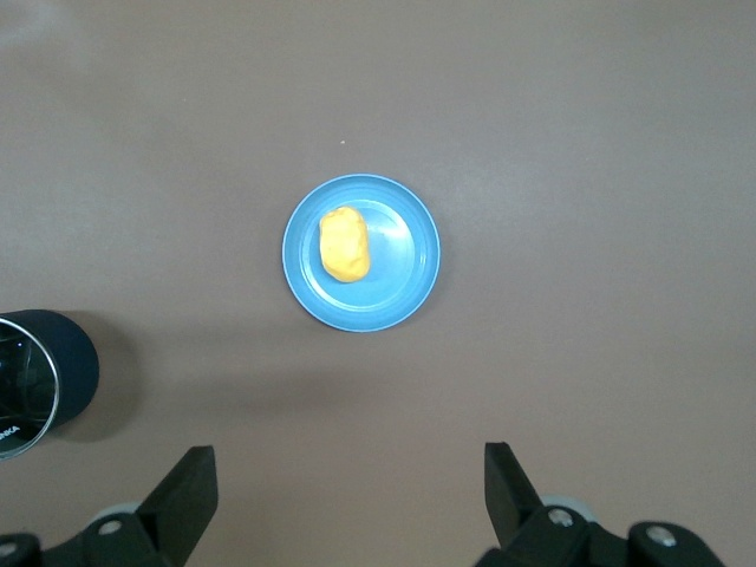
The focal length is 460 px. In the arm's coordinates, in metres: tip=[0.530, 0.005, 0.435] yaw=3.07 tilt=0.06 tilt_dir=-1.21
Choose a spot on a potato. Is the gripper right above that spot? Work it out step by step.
Potato: at (344, 245)
Spot straight below the gripper: (377, 311)
Gap right in the image ≈ -0.037 m
Gap up in the image ≈ 0.085 m
Image right, in the arm's axes = (cos(yaw), sin(yaw)) = (cos(3.07), sin(3.07)) = (-0.997, 0.072)
Image up, in the arm's axes = (-sin(yaw), cos(yaw)) = (-0.072, -0.997)
Move = gap right · image right + gap up · image up = -0.037 · (-0.997, 0.072) + 0.085 · (-0.072, -0.997) = (0.031, -0.087) m
Target = tip + move = (0.530, 0.005) + (0.031, -0.087) = (0.561, -0.082) m
Length of the move = √(0.031² + (-0.087)²) = 0.092 m
Lined up (within 0.02 m)? 0.092 ≥ 0.02, so no
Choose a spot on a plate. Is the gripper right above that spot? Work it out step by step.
Plate: at (408, 284)
Spot straight below the gripper: (377, 311)
Gap right in the image ≈ 0.040 m
Gap up in the image ≈ 0.035 m
Image right, in the arm's axes = (cos(yaw), sin(yaw)) = (cos(3.07), sin(3.07)) = (-0.997, 0.072)
Image up, in the arm's axes = (-sin(yaw), cos(yaw)) = (-0.072, -0.997)
Move = gap right · image right + gap up · image up = 0.040 · (-0.997, 0.072) + 0.035 · (-0.072, -0.997) = (-0.042, -0.032) m
Target = tip + move = (0.530, 0.005) + (-0.042, -0.032) = (0.488, -0.027) m
Length of the move = √((-0.042)² + (-0.032)²) = 0.053 m
Lined up (within 0.02 m)? 0.053 ≥ 0.02, so no
